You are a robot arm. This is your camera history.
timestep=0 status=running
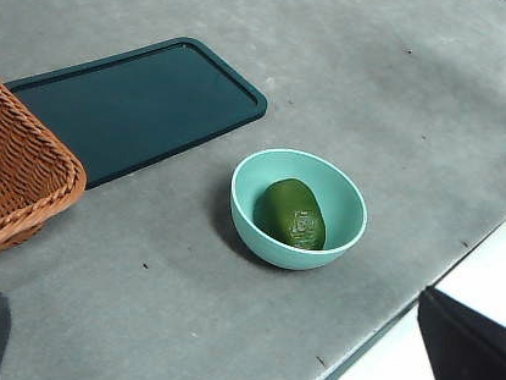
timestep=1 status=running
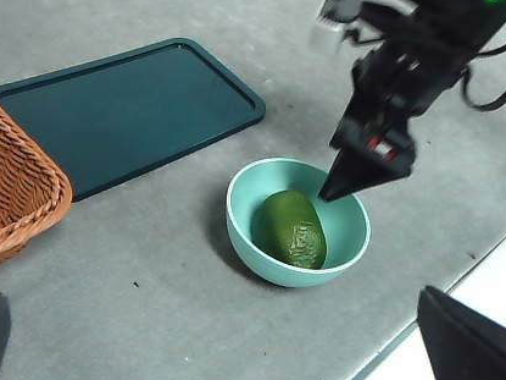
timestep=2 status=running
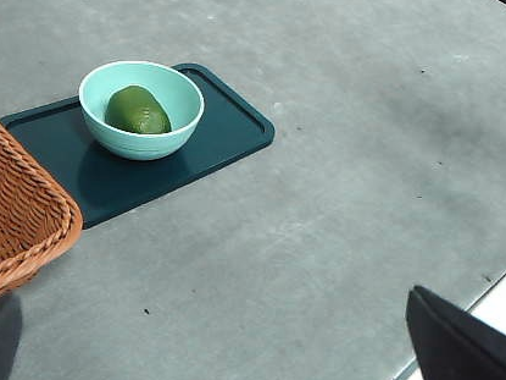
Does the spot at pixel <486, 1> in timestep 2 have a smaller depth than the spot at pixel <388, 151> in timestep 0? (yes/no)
no
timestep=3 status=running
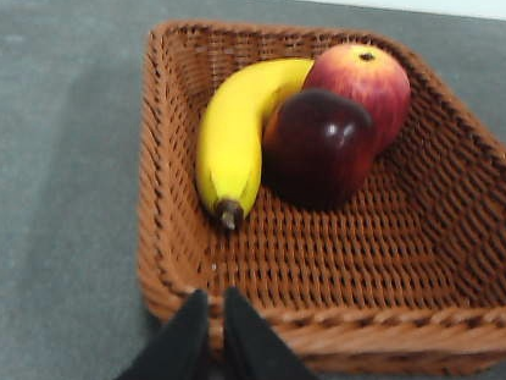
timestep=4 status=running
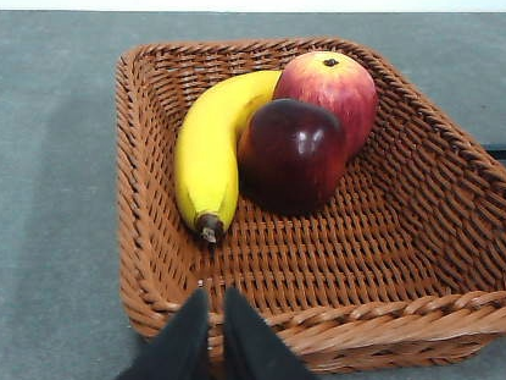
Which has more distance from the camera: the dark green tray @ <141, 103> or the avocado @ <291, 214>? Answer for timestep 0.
the dark green tray
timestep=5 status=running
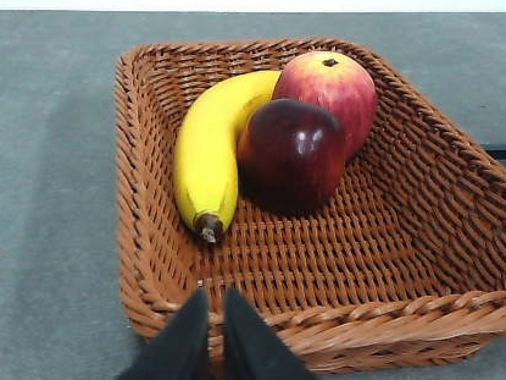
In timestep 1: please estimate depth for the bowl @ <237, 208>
18.9in
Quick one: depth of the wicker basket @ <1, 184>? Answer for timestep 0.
18.2in
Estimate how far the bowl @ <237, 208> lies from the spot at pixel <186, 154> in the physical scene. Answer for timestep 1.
3.8in
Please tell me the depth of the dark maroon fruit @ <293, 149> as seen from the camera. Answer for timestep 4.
11.9in
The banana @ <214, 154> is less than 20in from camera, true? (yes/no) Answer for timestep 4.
yes
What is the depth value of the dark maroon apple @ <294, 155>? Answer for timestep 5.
11.9in
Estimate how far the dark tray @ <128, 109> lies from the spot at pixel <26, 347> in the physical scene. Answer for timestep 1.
10.6in
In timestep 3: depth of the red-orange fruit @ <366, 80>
13.1in
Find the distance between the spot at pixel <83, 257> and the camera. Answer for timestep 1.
17.2in
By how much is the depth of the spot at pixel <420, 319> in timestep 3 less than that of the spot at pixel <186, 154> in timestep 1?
13.7in
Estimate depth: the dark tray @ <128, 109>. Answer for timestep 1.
22.2in
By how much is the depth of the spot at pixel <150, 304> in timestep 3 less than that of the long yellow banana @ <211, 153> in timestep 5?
4.8in
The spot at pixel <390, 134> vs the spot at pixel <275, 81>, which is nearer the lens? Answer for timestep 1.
the spot at pixel <390, 134>
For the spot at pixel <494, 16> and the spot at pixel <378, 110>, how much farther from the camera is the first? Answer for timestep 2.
11.2in
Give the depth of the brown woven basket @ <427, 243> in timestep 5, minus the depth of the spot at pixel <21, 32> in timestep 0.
-12.7in
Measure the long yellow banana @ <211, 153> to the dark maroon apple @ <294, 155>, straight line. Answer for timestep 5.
1.8in
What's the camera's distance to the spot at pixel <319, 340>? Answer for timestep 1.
17.4in
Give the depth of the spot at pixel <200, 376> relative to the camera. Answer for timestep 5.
4.0in
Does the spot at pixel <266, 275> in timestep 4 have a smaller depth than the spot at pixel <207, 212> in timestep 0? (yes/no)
yes
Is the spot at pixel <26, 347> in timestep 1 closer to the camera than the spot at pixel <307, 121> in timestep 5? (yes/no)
no
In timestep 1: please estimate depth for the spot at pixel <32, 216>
14.8in
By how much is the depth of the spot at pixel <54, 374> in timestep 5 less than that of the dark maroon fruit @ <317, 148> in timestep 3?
2.1in
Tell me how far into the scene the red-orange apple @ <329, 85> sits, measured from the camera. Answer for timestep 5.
13.5in
